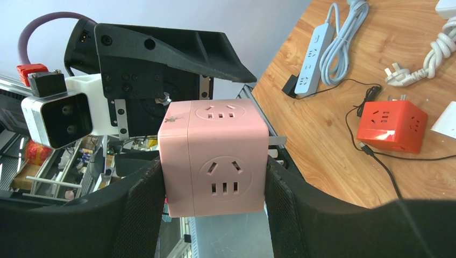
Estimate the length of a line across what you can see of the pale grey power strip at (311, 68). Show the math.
Physical span ≈ 17.9 cm
Opposite edges: (303, 96), (326, 23)
Apparent span = √((326 - 303)² + (96 - 23)²) = 77 px
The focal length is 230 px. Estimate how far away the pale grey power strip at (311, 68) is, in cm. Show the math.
Distance from the camera = focal length · physical span / apparent span = 230 · 17.9 / 77 = 53.5 cm
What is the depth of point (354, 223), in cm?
4.7
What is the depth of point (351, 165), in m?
0.397
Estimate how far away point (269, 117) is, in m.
0.656
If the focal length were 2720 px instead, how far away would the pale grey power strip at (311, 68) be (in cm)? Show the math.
Distance from the camera = focal length · physical span / apparent span = 2720 · 17.9 / 77 = 632.3 cm
